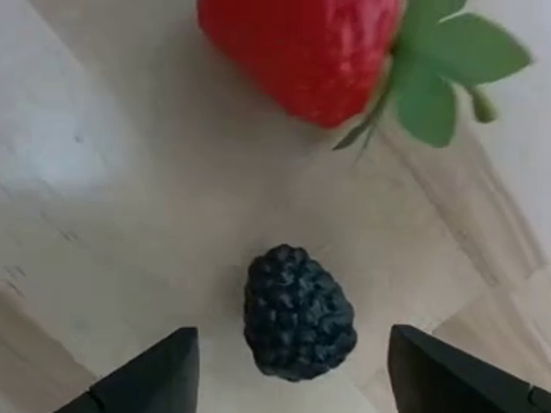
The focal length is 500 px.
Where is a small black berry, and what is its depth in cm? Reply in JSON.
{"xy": [299, 316], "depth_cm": 9.7}
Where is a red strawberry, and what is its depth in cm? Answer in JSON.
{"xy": [307, 51], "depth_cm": 7.5}
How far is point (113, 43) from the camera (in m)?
0.094
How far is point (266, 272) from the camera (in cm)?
10.1
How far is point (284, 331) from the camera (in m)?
0.097
